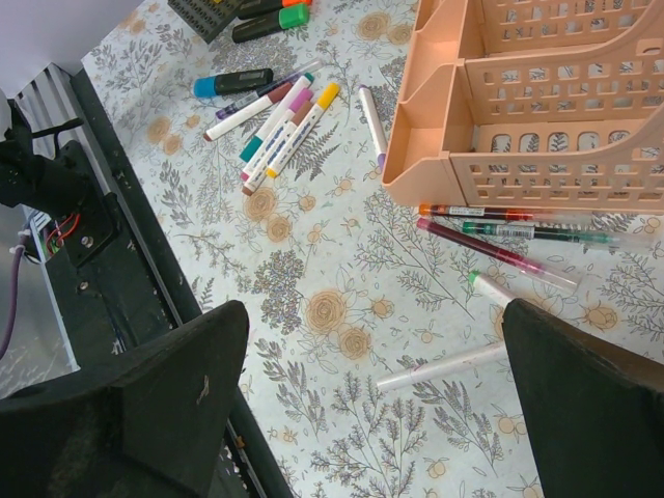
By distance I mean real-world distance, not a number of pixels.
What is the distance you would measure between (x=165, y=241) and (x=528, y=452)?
1.417ft

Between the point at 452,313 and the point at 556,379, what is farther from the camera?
the point at 452,313

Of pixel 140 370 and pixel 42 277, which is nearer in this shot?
pixel 140 370

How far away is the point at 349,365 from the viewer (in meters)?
0.39

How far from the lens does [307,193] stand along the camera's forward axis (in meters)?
0.47

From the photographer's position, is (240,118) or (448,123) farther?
(240,118)

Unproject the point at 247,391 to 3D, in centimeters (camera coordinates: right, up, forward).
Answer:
(-7.7, -13.1, 42.0)

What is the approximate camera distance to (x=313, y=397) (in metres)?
0.39

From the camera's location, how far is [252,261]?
46.7 cm

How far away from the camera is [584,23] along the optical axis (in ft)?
1.18

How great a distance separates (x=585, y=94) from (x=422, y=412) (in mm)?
279

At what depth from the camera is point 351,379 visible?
380mm

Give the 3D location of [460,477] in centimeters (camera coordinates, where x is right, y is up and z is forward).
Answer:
(9.4, -16.9, 31.9)

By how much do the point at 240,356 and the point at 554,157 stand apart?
239 millimetres

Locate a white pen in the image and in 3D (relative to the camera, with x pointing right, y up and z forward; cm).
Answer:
(442, 366), at (8.7, -9.2, 34.3)

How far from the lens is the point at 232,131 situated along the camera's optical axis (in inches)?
21.38

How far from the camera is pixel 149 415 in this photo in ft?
0.29

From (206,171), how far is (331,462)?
0.35 meters

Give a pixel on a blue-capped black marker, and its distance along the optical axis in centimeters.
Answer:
(234,81), 54.8 centimeters
